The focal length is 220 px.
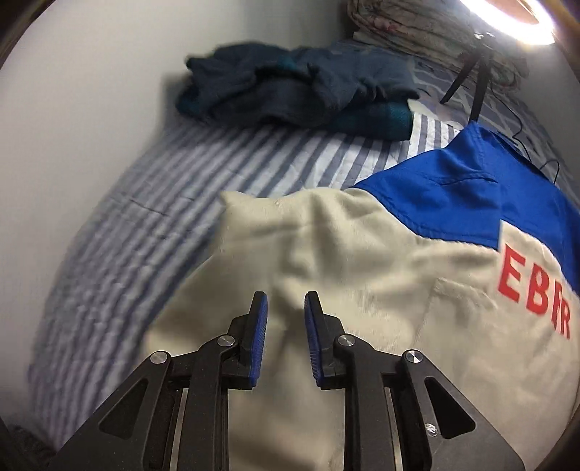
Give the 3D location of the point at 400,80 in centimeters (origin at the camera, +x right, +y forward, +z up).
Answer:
(15.0, 20.5, 20.8)

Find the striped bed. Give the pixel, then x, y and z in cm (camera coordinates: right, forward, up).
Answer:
(153, 203), at (-14.4, 22.1, 4.4)

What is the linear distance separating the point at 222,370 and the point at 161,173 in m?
0.256

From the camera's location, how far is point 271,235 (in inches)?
5.98

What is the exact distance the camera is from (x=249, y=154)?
239 millimetres

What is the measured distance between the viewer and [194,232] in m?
0.195

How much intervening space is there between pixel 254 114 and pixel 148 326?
24.9 cm

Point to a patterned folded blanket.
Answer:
[416,32]

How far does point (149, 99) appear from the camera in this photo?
23.7 centimetres

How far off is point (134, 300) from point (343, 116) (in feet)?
0.937

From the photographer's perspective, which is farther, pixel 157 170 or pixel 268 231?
pixel 157 170

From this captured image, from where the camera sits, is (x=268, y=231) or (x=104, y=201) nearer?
(x=268, y=231)

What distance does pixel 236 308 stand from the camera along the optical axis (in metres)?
0.135

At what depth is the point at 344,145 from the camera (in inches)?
9.35

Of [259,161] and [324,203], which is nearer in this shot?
[324,203]

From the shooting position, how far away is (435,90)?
0.337m

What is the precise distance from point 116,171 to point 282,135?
0.237 m

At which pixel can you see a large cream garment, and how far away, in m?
(362, 275), 0.139 m

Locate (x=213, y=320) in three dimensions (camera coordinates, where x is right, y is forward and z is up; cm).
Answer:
(-4.4, 13.5, -5.0)

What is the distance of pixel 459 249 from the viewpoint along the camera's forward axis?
13.5cm
